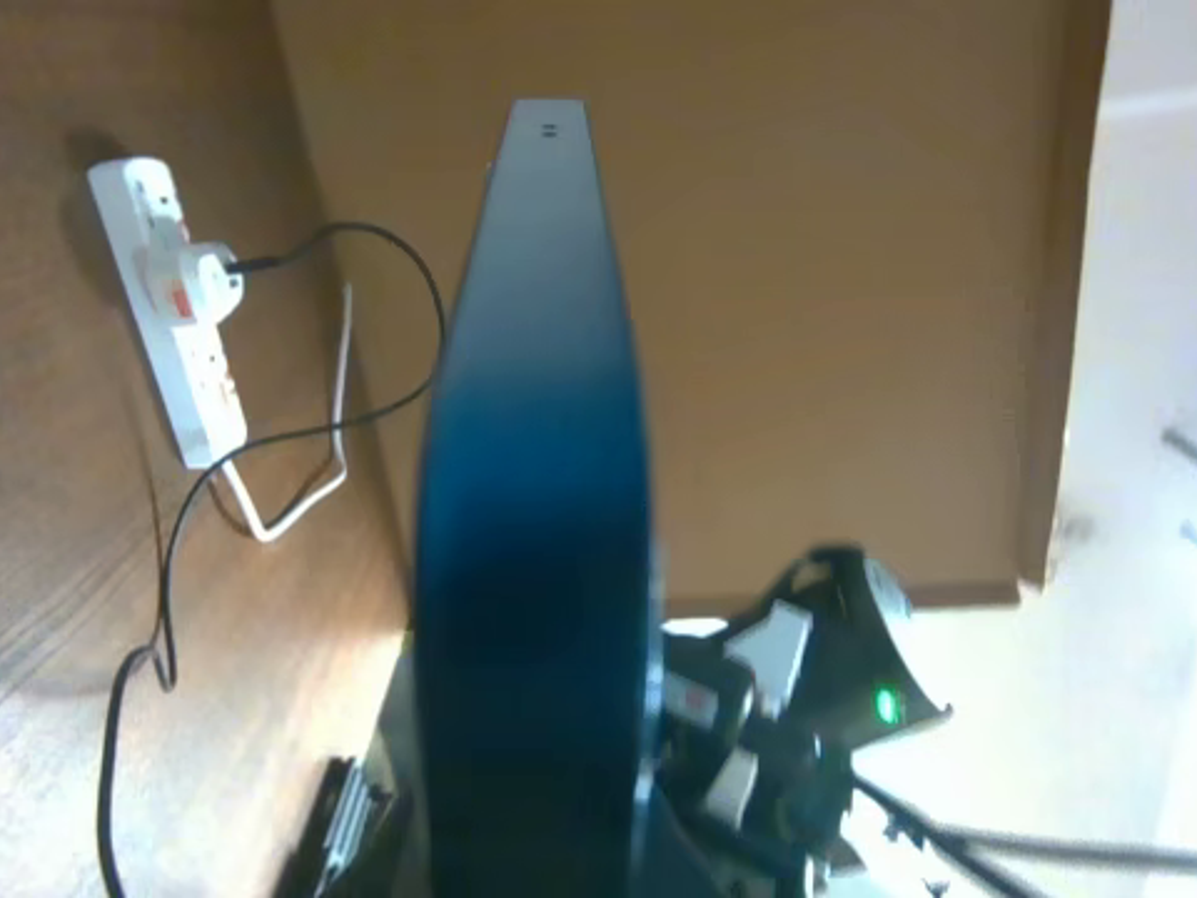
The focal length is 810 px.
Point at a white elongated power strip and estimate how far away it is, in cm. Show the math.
Position in the image: (183, 290)
Edges: (140, 158), (236, 444)
Span in pixels = √((236 - 140)² + (444 - 158)²) = 302 px
Real span ≈ 19.9 cm
Depth = focal length × real span / span in pixels = 810 × 19.9 / 302 = 53.4 cm
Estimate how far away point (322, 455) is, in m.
0.814
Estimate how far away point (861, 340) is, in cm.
89.2
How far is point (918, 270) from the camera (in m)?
0.857
